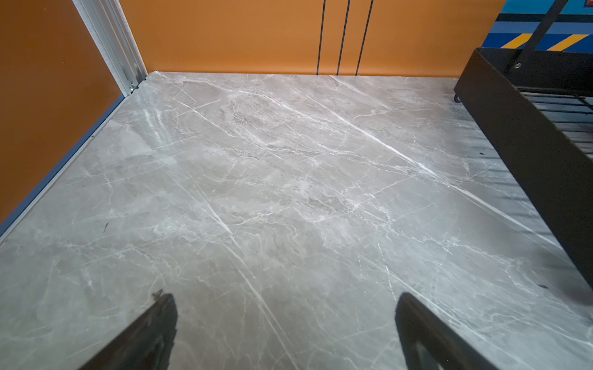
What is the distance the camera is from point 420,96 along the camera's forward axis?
13.65 inches

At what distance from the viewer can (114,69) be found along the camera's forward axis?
368 mm

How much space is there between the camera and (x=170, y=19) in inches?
13.95

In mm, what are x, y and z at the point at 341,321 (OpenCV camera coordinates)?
(30, 86, 158)

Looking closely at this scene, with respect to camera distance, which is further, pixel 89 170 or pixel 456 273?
pixel 89 170

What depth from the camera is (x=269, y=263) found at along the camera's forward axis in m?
0.180

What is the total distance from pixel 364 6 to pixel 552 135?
0.959 ft

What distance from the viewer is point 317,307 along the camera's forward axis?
0.533ft

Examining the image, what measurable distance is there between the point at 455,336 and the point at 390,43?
431mm

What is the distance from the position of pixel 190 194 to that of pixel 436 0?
1.442ft

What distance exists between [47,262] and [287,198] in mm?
198

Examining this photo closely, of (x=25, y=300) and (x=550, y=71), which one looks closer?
(x=25, y=300)

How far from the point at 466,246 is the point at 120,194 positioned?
1.038ft

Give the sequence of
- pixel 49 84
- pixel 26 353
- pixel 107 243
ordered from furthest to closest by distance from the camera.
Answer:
1. pixel 49 84
2. pixel 107 243
3. pixel 26 353

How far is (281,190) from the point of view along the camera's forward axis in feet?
0.739

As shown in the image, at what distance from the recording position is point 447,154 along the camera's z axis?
0.268 m

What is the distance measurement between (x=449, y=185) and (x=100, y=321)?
0.313 metres

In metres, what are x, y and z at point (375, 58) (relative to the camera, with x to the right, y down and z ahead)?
(0.141, -0.214, 0.406)

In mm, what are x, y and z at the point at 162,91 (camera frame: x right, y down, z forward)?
(-206, -134, 335)

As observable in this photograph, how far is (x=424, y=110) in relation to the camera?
0.324 metres

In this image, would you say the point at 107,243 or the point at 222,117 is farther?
the point at 222,117

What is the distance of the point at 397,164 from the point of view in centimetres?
25.4

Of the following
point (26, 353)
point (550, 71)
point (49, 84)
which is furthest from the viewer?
point (550, 71)
